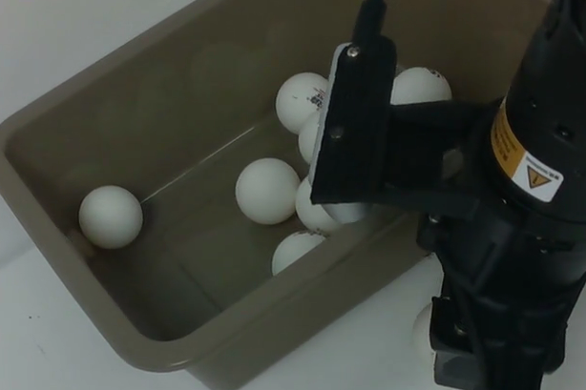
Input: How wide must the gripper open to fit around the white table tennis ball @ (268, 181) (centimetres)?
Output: 3.6 centimetres.
